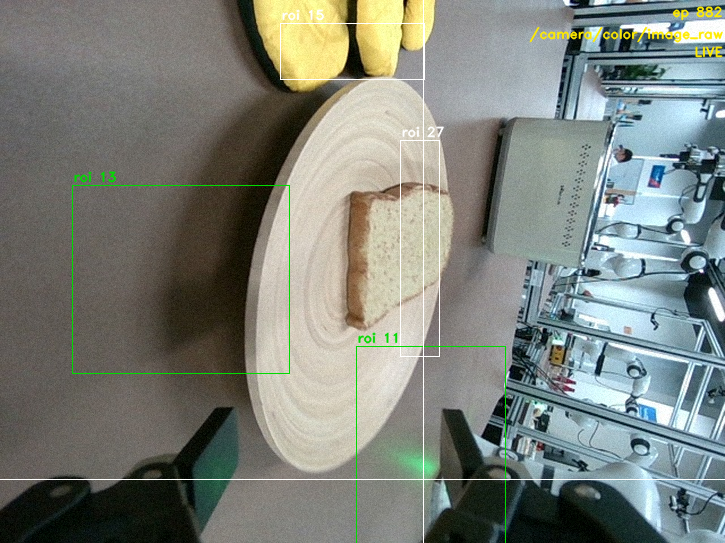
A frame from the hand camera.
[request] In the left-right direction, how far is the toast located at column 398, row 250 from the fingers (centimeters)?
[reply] right by 3.8 centimeters
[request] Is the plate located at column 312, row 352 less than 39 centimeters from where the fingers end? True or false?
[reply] true
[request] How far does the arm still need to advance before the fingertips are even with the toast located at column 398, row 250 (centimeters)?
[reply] 23.1 centimeters
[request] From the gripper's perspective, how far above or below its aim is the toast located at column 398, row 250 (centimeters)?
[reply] up by 6.5 centimeters
